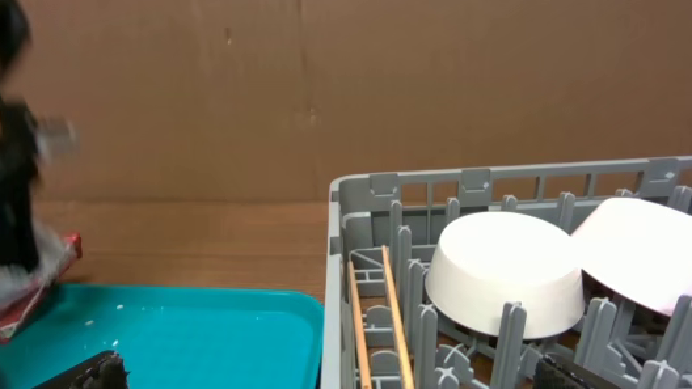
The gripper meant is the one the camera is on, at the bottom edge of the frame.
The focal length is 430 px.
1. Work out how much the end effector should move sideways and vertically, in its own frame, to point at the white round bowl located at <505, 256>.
123 millimetres to the right / 75 millimetres down
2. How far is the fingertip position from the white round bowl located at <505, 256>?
approximately 237 millimetres
